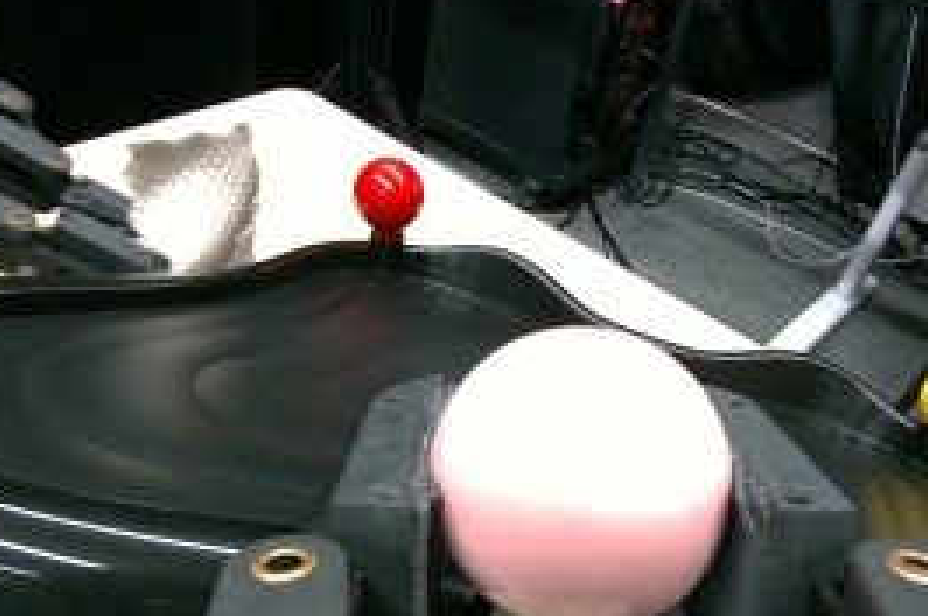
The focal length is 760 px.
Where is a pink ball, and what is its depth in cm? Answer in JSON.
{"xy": [579, 467], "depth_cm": 7.7}
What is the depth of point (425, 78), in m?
1.701
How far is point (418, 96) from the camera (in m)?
1.711
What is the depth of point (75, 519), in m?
0.091
